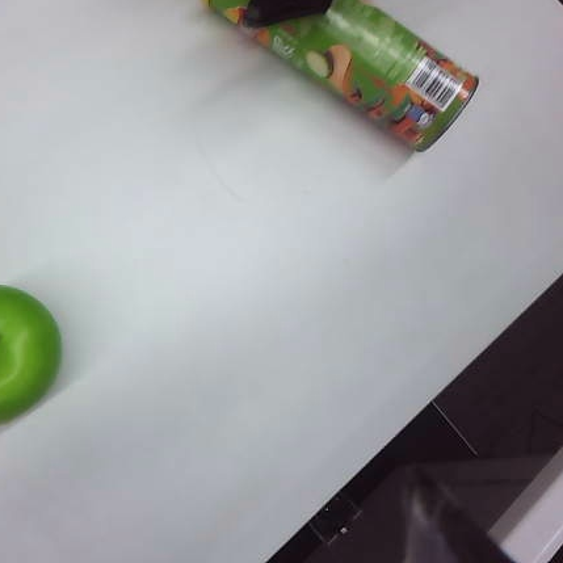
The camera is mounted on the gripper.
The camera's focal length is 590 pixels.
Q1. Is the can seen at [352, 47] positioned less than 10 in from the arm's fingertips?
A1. Nope

